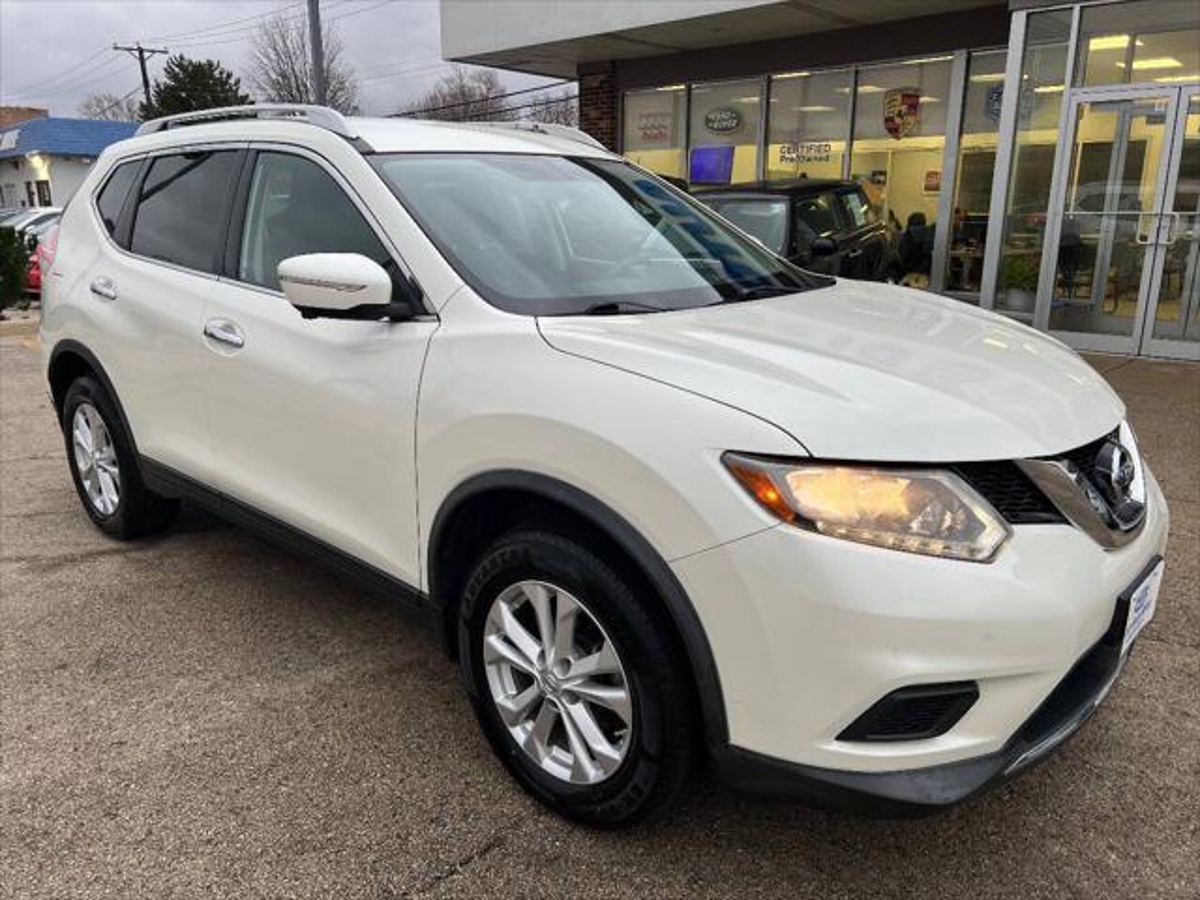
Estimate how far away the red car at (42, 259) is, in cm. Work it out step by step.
Edge pixels: (54, 222), (29, 293)
Actual span ≈ 35.7 cm
Span in the image = √((54 − 29)² + (293 − 222)²) = 75 px
Focal length ≈ 950 px
Distance from the camera = focal length × actual span ÷ span in the image = 950 × 35.7 ÷ 75 = 452.2 cm
